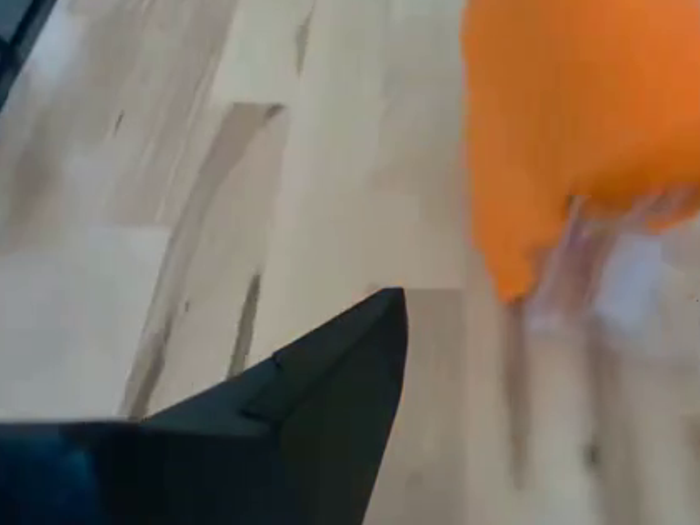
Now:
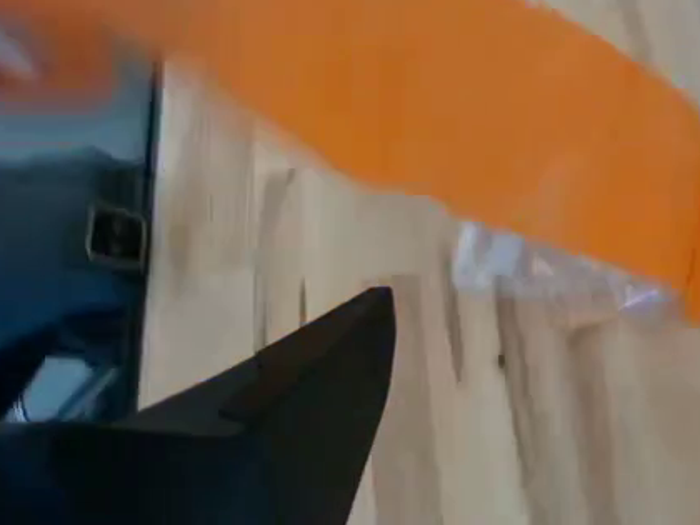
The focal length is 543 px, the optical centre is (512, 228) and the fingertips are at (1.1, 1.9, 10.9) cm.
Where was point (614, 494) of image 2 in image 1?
out of view
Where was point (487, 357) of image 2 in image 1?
[570, 446]
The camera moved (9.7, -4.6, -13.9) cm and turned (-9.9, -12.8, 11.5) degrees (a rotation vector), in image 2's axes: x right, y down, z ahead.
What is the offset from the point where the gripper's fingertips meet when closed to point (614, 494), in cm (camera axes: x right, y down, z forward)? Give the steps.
Match in image 1: out of view, so can't triangulate
Depth ≈ 30.7 cm
Right of the camera ≈ 5.8 cm
Down from the camera ≈ 15.2 cm
From the fingertips = (right, down, depth) − fingertips = (5.8, 15.2, 30.7) − (1.1, 1.9, 10.9) = (4.7, 13.3, 19.8) cm
Between the fingers? no
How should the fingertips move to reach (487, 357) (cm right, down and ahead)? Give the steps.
Match in image 1: (570, 446)
Lens distortion: small
With the camera's turn undone = (570, 446) rotated by (9.9, 12.8, -11.5) degrees = (725, 325)
Shift in x = 725 − 487 = 238 px
Pixels from centre = 725 − 512 = 213 px
Depth = (focal length × move right − pixels from centre × move ahead) / shift = (543 × 9.7 − 213 × (-13.9)) / 238 = (5267.1 − (-2960.7)) / 238 = 8227.8 / 238 = 34.6 cm
Right of the camera = (x − centre x) × depth / focal length = (487 − 512) × 34.6 / 543 = -1.6 cm
Down from the camera = (y − centre y) × depth / focal length = (357 − 228) × 34.6 / 543 = 8.2 cm
From the fingertips = (right, down, depth) − fingertips = (-1.6, 8.2, 34.6) − (1.1, 1.9, 10.9) = (-2.7, 6.3, 23.7) cm
Between the fingers? no
